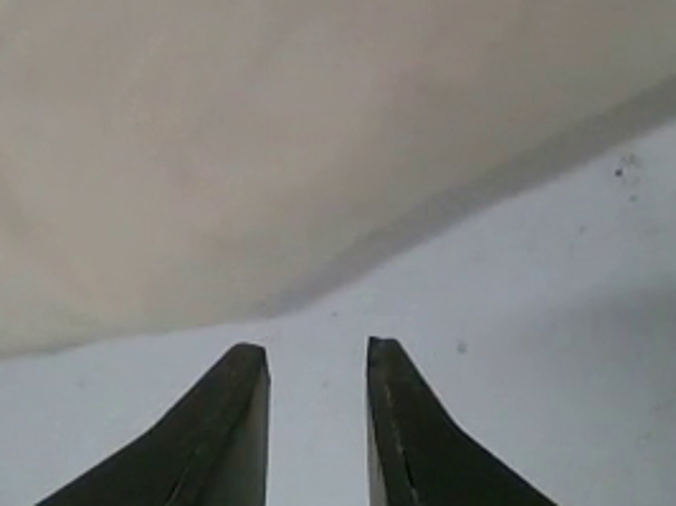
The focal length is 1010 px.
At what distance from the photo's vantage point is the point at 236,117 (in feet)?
0.768

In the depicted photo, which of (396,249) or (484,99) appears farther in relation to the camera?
(396,249)

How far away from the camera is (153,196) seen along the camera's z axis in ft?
0.833

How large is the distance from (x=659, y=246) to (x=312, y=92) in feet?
0.291

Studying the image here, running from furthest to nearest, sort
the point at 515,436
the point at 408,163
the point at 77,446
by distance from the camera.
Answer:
the point at 77,446 → the point at 515,436 → the point at 408,163

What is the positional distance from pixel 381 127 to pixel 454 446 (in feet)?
0.369

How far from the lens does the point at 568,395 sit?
10.21 inches

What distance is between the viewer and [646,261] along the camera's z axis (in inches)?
9.29

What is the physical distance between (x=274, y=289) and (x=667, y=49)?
4.75 inches

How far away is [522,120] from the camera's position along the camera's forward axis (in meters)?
0.190

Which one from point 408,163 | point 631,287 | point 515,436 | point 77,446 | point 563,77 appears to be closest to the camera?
point 563,77

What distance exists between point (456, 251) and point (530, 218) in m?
0.025

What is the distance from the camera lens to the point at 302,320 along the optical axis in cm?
31.0

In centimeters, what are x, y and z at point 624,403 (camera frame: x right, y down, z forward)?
(7.2, 3.8, 25.0)

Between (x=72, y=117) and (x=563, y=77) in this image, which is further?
(x=72, y=117)

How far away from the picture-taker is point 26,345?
1.059 ft

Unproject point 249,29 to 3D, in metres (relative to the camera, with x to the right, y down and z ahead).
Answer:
(-0.021, -0.054, 0.240)

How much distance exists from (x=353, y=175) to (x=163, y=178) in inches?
2.37

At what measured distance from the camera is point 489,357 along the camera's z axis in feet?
0.890

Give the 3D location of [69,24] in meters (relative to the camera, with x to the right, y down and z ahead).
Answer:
(-0.080, -0.068, 0.297)

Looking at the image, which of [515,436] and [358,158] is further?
[515,436]

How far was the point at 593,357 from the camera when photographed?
0.252 metres
